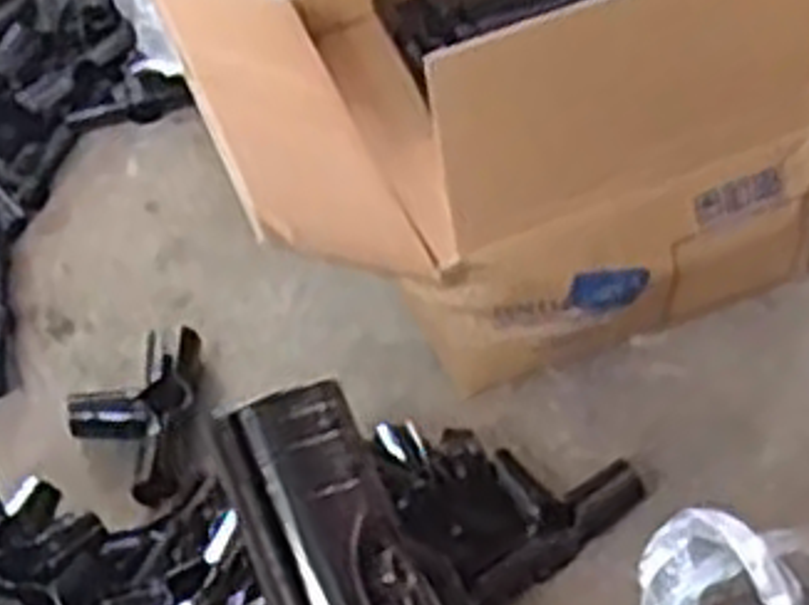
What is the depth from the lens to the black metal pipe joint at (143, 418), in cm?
98.4
